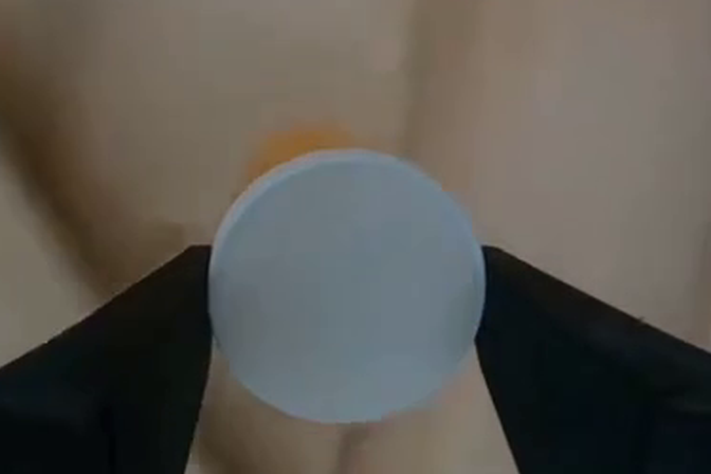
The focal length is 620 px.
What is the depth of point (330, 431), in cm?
24.4
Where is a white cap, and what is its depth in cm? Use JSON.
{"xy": [347, 260], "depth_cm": 9.6}
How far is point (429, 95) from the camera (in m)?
0.22
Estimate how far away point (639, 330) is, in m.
0.07
